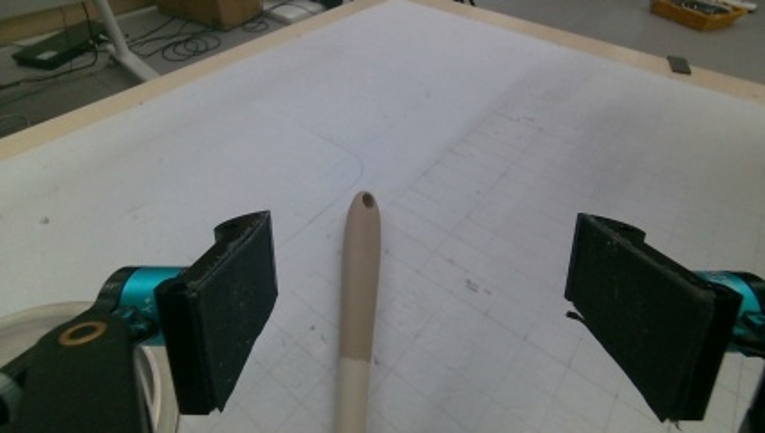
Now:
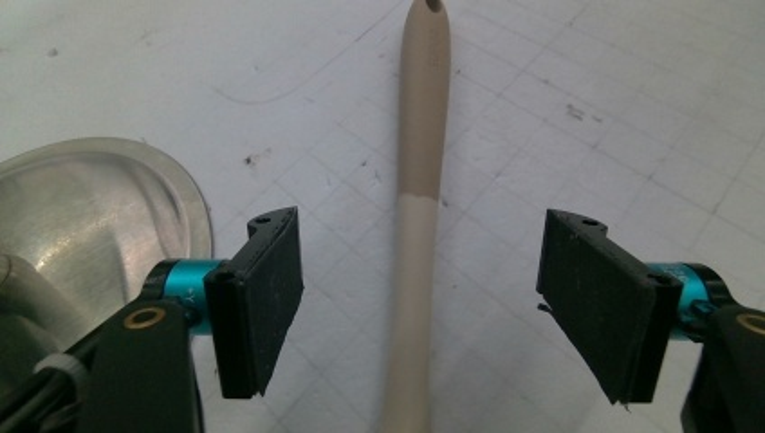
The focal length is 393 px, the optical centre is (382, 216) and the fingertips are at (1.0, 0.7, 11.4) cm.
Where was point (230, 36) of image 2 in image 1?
[207, 214]
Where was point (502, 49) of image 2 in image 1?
[419, 234]
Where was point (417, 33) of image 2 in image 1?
[357, 218]
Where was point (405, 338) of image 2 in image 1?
out of view
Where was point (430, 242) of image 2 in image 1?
[364, 395]
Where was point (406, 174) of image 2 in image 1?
[346, 338]
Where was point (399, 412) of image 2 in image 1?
out of view
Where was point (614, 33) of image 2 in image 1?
[497, 224]
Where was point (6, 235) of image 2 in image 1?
out of view
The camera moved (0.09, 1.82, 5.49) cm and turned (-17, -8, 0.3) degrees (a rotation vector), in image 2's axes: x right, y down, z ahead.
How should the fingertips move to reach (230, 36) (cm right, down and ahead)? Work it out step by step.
In image 1: (207, 214)
Lens distortion: small
Without the rotation = (207, 214) rotated by (17, 8, -0.3) degrees = (263, 98)
Shift in y = 98 - 36 = 62 px
Pixels from centre = 98 - 216 = -118 px
Depth = (focal length × move down - pixels from centre × move ahead) / shift = (393 × 1.82 - (-118) × 5.49) / 62 = (715.26 - (-647.82)) / 62 = 1363.08 / 62 = 22.0 cm
Right of the camera = (x - centre x) × depth / focal length = (230 - 382) × 22.0 / 393 = -8.5 cm
Down from the camera = (y - centre y) × depth / focal length = (36 - 216) × 22.0 / 393 = -10.1 cm
Offset = (right, down, depth) - fingertips = (-8.5, -10.1, 22.0) - (1.0, 0.7, 11.4) = (-9.5, -10.8, 10.6) cm
Between the fingers? no
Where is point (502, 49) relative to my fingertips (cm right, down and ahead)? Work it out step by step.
In image 1: (419, 234)
Lens distortion: small
Without the rotation = (419, 234) rotated by (17, 8, -0.3) degrees = (478, 114)
Shift in y = 114 - 49 = 65 px
Pixels from centre = 114 - 216 = -102 px
Depth = (focal length × move down - pixels from centre × move ahead) / shift = (393 × 1.82 - (-102) × 5.49) / 65 = (715.26 - (-559.98)) / 65 = 1275.24 / 65 = 19.6 cm
Right of the camera = (x - centre x) × depth / focal length = (502 - 382) × 19.6 / 393 = 6.0 cm
Down from the camera = (y - centre y) × depth / focal length = (49 - 216) × 19.6 / 393 = -8.3 cm
Offset = (right, down, depth) - fingertips = (6.0, -8.3, 19.6) - (1.0, 0.7, 11.4) = (5.0, -9.0, 8.2) cm
Between the fingers? no
